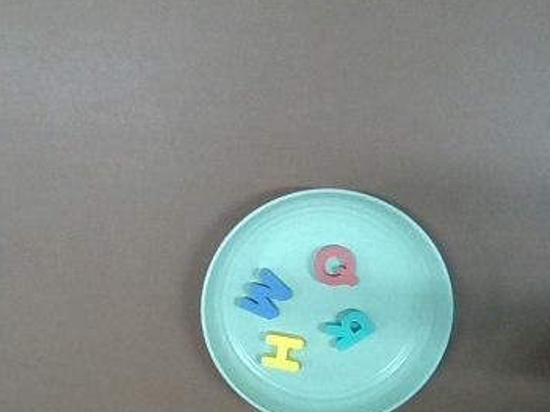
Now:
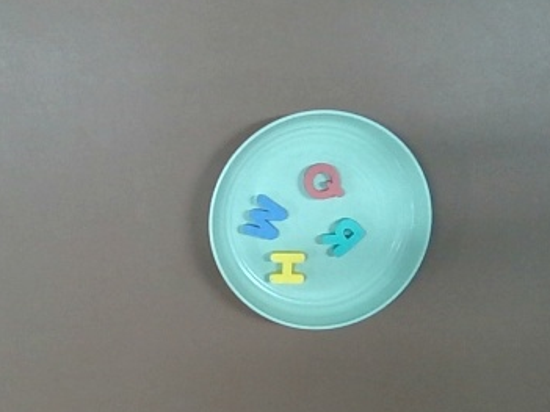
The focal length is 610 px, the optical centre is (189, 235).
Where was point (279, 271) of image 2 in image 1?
[273, 355]
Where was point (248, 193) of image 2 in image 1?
[251, 264]
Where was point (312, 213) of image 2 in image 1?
[319, 298]
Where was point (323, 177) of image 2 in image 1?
[337, 261]
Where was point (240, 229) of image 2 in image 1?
[237, 301]
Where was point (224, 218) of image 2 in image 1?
[222, 287]
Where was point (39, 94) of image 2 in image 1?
[47, 125]
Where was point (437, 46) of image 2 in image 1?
[488, 136]
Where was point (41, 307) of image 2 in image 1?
[17, 346]
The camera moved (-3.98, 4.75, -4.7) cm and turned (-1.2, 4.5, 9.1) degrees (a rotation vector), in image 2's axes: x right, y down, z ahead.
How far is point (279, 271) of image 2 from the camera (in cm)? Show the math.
Same point in image 1: (273, 355)
Lens distortion: small
With the camera's turn undone = (273, 355) rotated by (1.2, -4.5, -9.1) degrees = (241, 330)
Shift in y = 330 - 271 = 59 px
Pixels from centre = 330 - 235 = 95 px
Depth = (focal length * move down - pixels from centre * move ahead) / shift = (610 * 4.75 - 95 * (-4.7)) / 59 = (2897.5 - (-446.5)) / 59 = 3344 / 59 = 56.7 cm
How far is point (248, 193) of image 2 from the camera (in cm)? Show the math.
Same point in image 1: (251, 264)
Lens distortion: small
With the camera's turn undone = (251, 264) rotated by (1.2, -4.5, -9.1) degrees = (206, 245)
Shift in y = 245 - 193 = 52 px
Pixels from centre = 245 - 235 = 10 px
Depth = (focal length * move down - pixels from centre * move ahead) / shift = (610 * 4.75 - 10 * (-4.7)) / 52 = (2897.5 - (-47)) / 52 = 2944.5 / 52 = 56.6 cm
